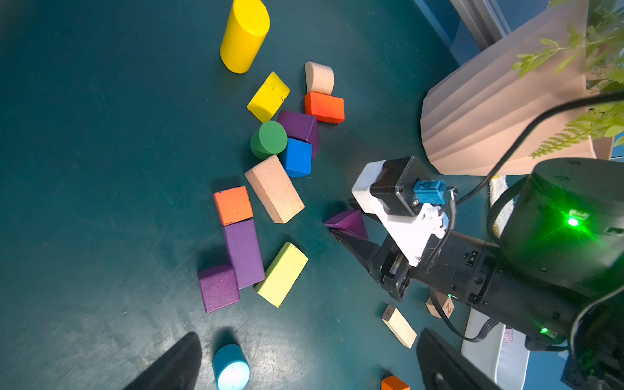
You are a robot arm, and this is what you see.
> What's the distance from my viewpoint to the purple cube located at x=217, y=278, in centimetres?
19.0 centimetres.
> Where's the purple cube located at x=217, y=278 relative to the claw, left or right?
Left.
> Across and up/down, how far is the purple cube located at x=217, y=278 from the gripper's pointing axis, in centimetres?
Left: 7.8 centimetres; down: 4.5 centimetres.
